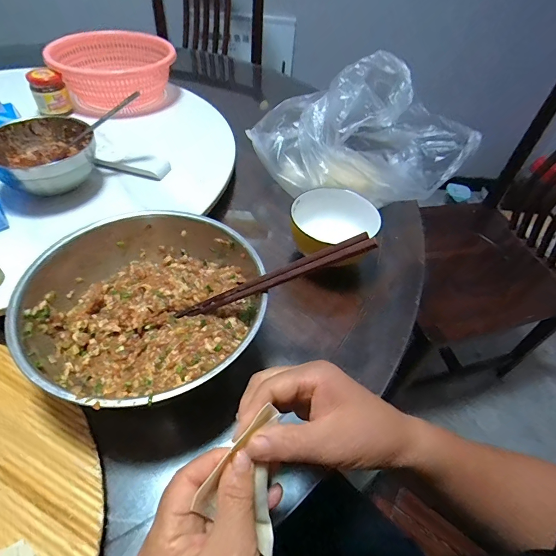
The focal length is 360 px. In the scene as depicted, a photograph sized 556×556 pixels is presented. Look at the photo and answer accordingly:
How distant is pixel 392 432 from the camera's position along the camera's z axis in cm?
25.3

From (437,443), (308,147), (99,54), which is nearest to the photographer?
(437,443)

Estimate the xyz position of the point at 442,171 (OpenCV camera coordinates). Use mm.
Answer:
(265, -172, 584)

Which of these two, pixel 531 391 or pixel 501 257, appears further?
pixel 531 391

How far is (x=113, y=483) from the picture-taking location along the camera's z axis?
1.024 ft

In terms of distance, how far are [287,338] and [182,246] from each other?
6.51 inches

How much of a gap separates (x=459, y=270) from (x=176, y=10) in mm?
1329

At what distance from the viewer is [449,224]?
1138 mm

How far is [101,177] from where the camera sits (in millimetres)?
538

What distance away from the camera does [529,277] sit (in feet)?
3.47

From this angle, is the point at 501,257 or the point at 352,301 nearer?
the point at 352,301

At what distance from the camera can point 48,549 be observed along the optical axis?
10.29 inches

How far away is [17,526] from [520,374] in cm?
143.6

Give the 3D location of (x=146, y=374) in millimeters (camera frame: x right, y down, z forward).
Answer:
(-123, 91, 339)

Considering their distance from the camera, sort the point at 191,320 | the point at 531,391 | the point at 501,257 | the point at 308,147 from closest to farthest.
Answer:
the point at 191,320 < the point at 308,147 < the point at 501,257 < the point at 531,391

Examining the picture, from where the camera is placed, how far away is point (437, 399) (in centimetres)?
115.7

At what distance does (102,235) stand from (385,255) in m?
0.37

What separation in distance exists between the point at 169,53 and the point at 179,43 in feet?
2.65

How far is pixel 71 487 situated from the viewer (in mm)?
288

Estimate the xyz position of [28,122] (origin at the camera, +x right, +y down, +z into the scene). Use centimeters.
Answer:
(-34.7, -21.7, 50.2)

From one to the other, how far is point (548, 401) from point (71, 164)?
4.880 ft

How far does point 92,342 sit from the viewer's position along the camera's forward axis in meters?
0.36
